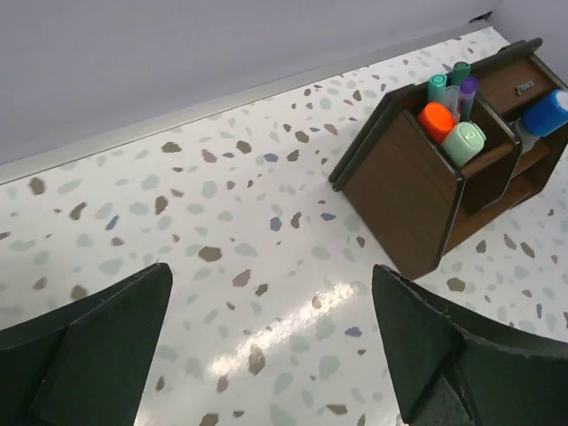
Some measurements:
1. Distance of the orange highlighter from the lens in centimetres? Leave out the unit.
25.2
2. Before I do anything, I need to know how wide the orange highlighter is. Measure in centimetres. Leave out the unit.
2.6
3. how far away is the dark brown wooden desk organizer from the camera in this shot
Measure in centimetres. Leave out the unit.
28.4
